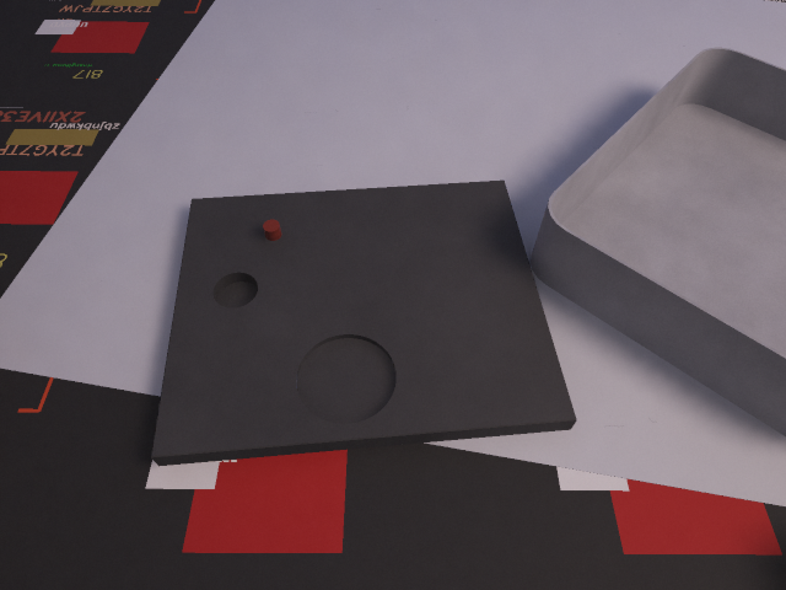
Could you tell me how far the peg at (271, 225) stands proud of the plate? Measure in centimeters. about 0.7 cm
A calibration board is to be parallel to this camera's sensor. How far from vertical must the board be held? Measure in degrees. about 54°
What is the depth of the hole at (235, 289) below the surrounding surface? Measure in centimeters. about 0.7 cm
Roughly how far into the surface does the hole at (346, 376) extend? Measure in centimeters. about 0.3 cm
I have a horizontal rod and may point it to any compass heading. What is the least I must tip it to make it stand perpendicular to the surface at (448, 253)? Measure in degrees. about 90°
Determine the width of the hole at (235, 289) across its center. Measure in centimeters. about 2.1 cm
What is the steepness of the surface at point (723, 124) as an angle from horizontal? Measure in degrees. about 0°
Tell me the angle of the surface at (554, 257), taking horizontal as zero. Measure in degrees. about 90°
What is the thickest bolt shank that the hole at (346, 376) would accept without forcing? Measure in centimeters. about 4.3 cm
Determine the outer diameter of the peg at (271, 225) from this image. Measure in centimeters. about 0.8 cm
